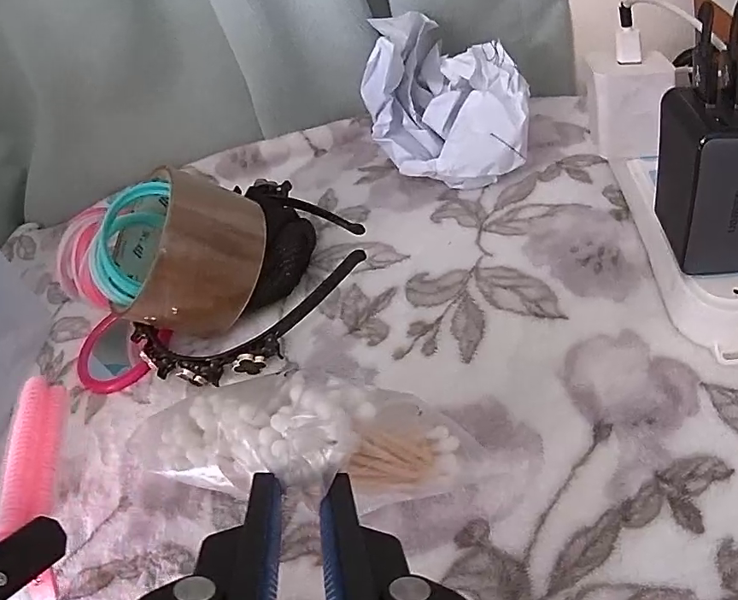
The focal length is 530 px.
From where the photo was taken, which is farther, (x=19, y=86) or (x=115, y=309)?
(x=19, y=86)

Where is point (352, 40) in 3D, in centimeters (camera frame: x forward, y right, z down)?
(32.5, -0.6, -17.5)

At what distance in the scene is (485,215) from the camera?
0.294 meters

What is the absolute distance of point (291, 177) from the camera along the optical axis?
380 millimetres

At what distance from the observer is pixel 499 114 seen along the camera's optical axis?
0.925 ft

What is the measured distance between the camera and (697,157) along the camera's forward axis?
0.506 ft

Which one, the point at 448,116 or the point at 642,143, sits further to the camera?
the point at 448,116

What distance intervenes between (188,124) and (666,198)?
353 mm

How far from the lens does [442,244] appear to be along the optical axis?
0.288 meters

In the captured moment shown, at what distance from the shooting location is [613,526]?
0.540ft

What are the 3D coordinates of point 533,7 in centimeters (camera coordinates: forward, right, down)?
(31.7, 12.2, -20.5)

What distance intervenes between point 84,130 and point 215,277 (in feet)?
0.866

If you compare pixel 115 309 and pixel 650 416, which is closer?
pixel 650 416

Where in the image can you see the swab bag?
(284, 432)

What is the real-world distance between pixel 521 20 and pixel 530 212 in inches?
6.02

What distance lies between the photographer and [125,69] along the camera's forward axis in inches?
14.01

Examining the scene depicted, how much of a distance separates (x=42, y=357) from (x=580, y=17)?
469 mm

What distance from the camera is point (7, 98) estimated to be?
1.226 ft
